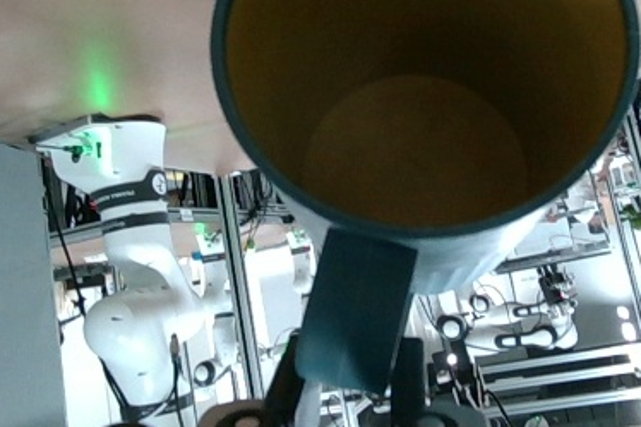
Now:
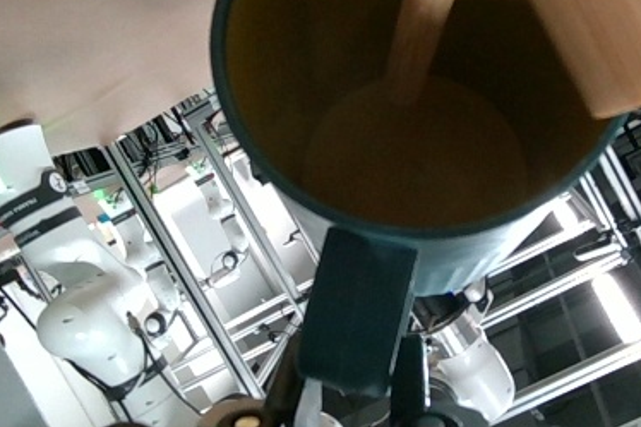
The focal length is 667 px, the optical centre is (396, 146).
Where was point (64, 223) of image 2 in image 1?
[150, 224]
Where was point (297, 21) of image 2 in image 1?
moved
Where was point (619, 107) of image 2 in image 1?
moved
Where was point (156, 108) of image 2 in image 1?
hidden
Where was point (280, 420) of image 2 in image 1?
on the gripper
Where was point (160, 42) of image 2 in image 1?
hidden
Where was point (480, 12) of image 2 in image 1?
moved
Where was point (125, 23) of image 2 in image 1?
hidden
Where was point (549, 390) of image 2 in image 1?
out of view
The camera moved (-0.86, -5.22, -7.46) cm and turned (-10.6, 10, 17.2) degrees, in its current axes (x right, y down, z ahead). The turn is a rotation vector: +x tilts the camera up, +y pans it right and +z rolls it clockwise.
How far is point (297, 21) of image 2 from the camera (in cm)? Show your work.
In image 1: it moved, so can't triangulate
Estimated depth ≈ 14.7 cm
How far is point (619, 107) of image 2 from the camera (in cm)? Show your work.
In image 1: it moved, so can't triangulate
Estimated depth ≈ 8.5 cm
